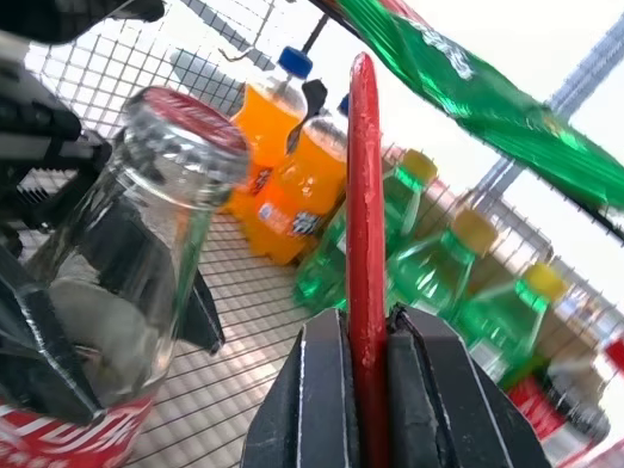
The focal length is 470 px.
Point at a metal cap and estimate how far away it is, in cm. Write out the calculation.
Location: (193, 145)
Edge pixels: (125, 116), (236, 183)
Size in the image = sqrt((236 - 125)^2 + (183 - 116)^2) = 130 px
Physical size ≈ 3.3 cm
Distance from the camera = focal length * physical size / size in the image = 470 * 3.3 / 130 = 11.9 cm
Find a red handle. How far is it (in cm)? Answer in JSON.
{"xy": [365, 250], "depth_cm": 7.8}
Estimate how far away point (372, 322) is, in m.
0.08
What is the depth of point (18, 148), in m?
0.14
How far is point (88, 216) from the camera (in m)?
0.13
